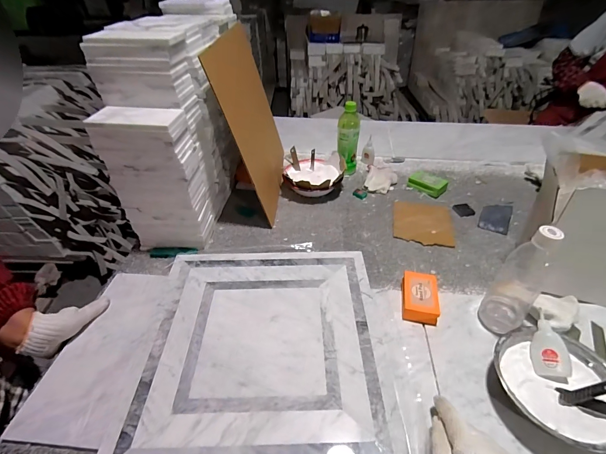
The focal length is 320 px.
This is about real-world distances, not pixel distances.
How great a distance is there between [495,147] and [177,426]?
48.89 inches

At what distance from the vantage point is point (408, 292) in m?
0.59

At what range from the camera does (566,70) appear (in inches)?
59.73

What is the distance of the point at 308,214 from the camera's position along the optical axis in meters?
0.83

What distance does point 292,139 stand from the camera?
3.963 ft

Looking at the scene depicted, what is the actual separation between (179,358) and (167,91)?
1.516 ft

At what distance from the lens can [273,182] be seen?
0.89 meters

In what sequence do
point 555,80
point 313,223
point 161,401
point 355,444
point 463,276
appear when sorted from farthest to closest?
point 555,80 → point 313,223 → point 463,276 → point 161,401 → point 355,444

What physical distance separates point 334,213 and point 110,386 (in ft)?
1.92

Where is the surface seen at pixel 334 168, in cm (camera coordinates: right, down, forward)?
(9.1, -17.2, 93.5)

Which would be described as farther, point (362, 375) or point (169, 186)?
point (169, 186)

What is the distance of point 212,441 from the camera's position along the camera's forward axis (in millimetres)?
422

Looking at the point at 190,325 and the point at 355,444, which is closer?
the point at 355,444

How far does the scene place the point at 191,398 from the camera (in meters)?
0.46

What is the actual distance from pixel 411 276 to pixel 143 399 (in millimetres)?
493

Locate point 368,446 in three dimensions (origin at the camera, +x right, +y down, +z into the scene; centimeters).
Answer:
(8.5, 28.5, 41.5)

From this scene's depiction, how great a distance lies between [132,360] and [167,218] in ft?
0.92

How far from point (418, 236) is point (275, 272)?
35.7 cm

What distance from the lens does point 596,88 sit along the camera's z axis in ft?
4.48

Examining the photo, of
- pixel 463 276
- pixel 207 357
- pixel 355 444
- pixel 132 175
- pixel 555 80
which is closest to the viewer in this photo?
pixel 355 444

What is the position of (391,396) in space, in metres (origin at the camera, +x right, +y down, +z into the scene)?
(0.130, 0.247, 0.467)

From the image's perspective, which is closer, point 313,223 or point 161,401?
point 161,401

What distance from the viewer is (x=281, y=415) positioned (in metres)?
0.44
